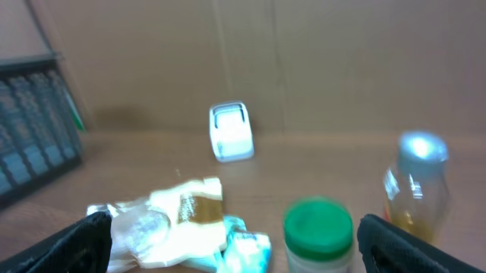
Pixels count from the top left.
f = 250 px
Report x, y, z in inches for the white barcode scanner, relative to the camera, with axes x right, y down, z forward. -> (-0.9, -0.5, 21.6)
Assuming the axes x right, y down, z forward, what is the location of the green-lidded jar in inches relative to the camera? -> (2.9, 3.3, 9.2)
